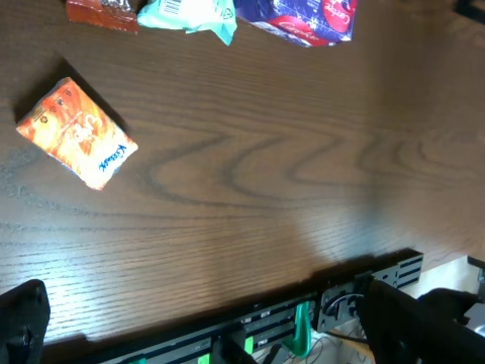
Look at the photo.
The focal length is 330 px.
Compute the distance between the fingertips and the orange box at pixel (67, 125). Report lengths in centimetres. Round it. 18 cm
